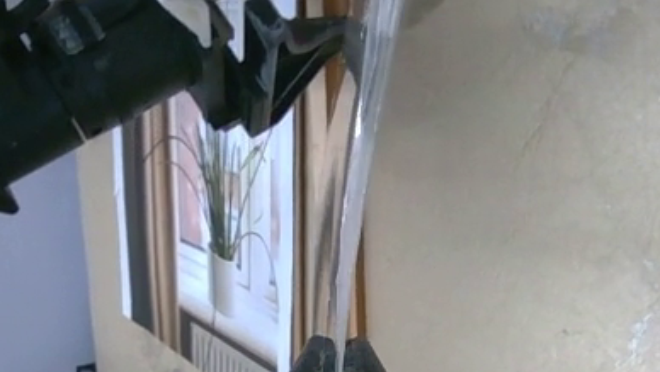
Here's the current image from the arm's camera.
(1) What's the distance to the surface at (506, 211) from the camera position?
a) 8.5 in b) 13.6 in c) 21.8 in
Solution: b) 13.6 in
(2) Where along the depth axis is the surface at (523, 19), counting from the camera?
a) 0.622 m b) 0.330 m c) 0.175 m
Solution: b) 0.330 m
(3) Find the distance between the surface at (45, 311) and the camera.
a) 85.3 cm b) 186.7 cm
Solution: a) 85.3 cm
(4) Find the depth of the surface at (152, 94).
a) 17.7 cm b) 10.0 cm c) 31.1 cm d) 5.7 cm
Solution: c) 31.1 cm
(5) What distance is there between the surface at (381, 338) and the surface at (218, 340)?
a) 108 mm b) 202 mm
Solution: b) 202 mm
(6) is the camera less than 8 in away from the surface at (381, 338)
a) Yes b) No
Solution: b) No
